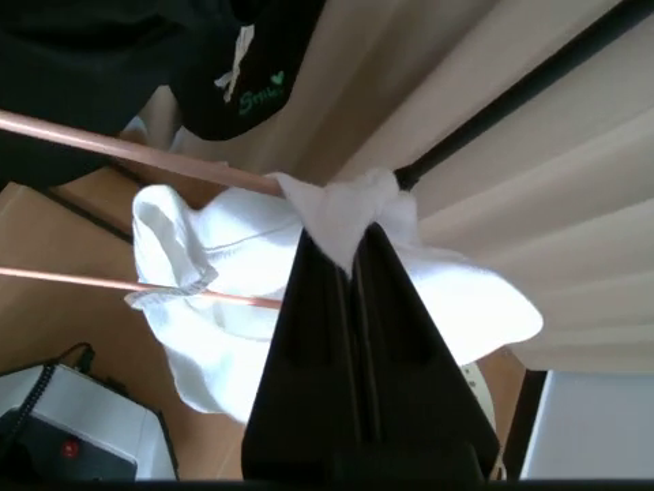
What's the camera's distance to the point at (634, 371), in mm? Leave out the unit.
1215

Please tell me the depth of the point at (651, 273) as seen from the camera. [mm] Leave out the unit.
847

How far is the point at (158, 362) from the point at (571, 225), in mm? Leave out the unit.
1023

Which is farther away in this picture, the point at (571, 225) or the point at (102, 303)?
point at (102, 303)

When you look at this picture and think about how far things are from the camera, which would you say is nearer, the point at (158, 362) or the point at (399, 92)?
point at (399, 92)

